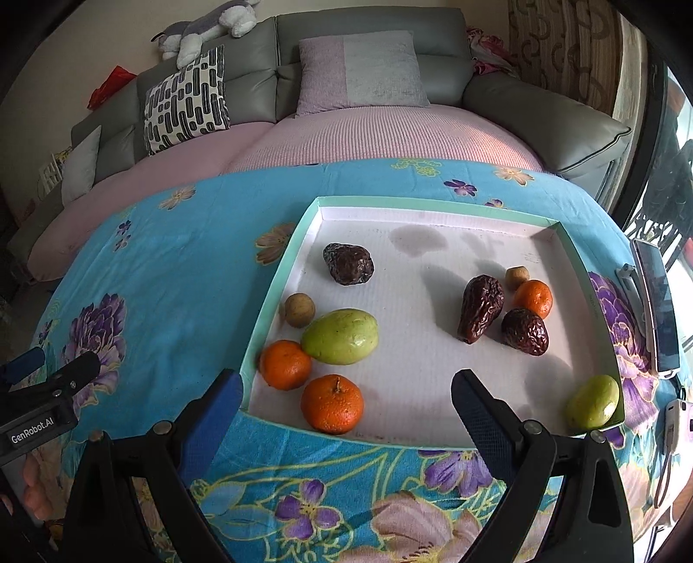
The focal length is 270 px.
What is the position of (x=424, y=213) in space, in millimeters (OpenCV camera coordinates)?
(86, -91, 269)

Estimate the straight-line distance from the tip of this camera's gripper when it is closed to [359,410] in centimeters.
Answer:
3.6

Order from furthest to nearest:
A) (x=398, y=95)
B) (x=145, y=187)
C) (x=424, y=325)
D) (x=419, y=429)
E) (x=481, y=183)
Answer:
(x=398, y=95), (x=145, y=187), (x=481, y=183), (x=424, y=325), (x=419, y=429)

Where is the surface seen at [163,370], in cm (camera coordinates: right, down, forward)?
(-16.9, 6.7, 19.8)

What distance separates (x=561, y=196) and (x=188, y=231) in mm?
595

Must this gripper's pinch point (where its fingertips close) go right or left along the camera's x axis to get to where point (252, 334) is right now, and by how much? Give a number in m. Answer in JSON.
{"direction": "left", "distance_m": 0.067}

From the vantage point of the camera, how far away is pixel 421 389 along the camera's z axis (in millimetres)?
173

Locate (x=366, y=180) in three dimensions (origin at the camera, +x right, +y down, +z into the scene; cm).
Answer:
(3.1, -16.7, 35.1)

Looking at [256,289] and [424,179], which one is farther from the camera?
[424,179]

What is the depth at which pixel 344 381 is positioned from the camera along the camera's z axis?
0.156m

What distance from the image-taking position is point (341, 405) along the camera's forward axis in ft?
0.470

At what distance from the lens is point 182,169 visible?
0.543 meters

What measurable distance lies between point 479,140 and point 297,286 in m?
0.504

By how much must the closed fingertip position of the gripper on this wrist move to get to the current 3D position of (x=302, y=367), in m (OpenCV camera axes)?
(-0.029, 0.009, 0.039)

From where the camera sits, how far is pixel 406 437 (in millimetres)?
155

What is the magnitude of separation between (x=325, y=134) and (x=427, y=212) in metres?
0.370

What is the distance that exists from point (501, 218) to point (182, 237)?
0.415 m

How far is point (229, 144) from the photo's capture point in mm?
636

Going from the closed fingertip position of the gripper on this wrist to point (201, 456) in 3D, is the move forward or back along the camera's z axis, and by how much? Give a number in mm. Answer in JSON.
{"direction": "back", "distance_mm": 63}

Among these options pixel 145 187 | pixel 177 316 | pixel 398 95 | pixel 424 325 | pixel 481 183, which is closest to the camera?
pixel 424 325

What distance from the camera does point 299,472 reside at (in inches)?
5.71

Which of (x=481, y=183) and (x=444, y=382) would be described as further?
(x=481, y=183)

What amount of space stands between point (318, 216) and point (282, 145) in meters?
0.329

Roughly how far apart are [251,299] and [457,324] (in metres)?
0.184

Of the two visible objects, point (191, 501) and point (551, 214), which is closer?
point (191, 501)

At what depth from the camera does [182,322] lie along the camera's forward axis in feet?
0.756

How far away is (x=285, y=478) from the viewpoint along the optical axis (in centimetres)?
14.2
